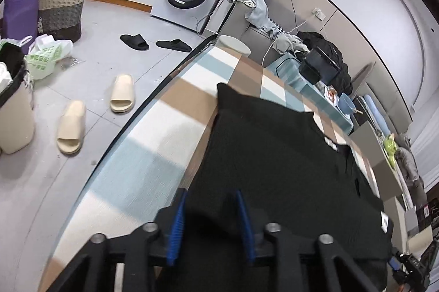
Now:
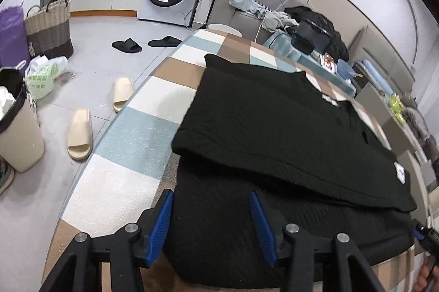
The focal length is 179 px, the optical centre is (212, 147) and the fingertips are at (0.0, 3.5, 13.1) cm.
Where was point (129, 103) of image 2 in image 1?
[132, 129]
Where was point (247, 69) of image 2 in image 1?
[257, 105]
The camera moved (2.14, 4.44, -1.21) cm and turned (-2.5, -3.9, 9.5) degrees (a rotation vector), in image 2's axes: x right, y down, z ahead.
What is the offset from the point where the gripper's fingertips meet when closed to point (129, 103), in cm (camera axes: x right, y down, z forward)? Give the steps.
In image 1: (132, 129)
Lens distortion: too large to triangulate
Depth by eye ≈ 20.5 cm
Right of the camera ≈ -10.5 cm
Down from the camera ≈ -5.6 cm
From the fingertips = (right, down, depth) - fingertips = (-10.5, -5.6, 20.5) - (0.0, 3.5, 13.1) = (-10.5, -9.1, 7.4) cm
If I closed now, would that point be between the fingertips? no
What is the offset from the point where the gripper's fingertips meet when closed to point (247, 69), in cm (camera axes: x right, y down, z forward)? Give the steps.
In image 1: (257, 105)
Lens distortion: too large to triangulate
Depth by eye ≈ 29.9 cm
Right of the camera ≈ 6.5 cm
Down from the camera ≈ -14.2 cm
From the fingertips = (right, down, depth) - fingertips = (6.5, -14.2, 29.9) - (0.0, 3.5, 13.1) = (6.5, -17.7, 16.8) cm
If I closed now, would that point be between the fingertips? no
